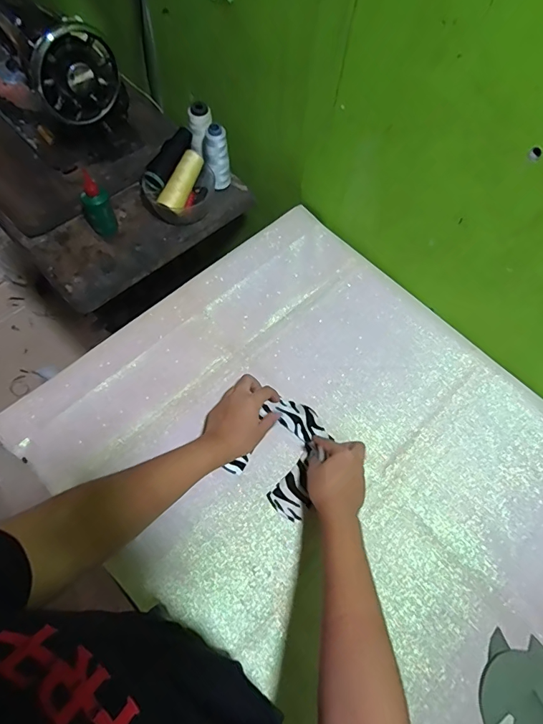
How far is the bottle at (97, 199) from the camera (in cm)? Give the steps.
Opposite edges: (83, 169), (108, 238)
Actual span ≈ 12.3 cm
Span in pixels = √((108 − 83)² + (238 − 169)²) = 73 px
Focal length ≈ 420 px
Distance from the camera = focal length × actual span ÷ span in pixels = 420 × 12.3 ÷ 73 = 70.8 cm
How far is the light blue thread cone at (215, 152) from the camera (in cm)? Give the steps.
Opposite edges: (212, 122), (221, 190)
Actual span ≈ 12.3 cm
Span in pixels = √((221 − 212)² + (190 − 122)²) = 69 px
Distance from the camera = focal length × actual span ÷ span in pixels = 420 × 12.3 ÷ 69 = 74.9 cm
